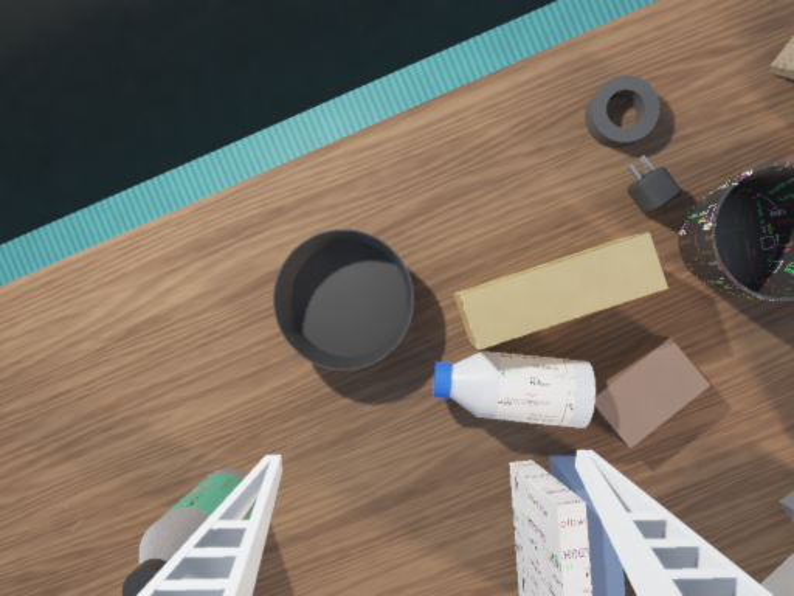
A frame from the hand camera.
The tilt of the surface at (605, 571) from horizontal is 0 deg.
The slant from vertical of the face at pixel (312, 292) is 90 deg.
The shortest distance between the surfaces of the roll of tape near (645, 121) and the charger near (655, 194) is 1.4 centimetres.
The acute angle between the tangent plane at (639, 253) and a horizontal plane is 0 deg.
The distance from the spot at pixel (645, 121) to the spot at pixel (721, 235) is 11.8 centimetres.
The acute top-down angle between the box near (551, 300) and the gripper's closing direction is 18 deg.
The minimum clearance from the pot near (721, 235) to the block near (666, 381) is 5.4 centimetres.
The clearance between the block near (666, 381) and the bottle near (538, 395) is 0.6 centimetres.
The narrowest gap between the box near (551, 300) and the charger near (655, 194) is 3.1 centimetres.
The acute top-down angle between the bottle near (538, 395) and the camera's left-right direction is 5 deg.
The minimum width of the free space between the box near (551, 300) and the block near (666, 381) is 4.6 centimetres.
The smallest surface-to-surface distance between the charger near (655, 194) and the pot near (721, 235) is 1.7 centimetres.
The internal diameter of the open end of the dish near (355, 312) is 11.4 centimetres.
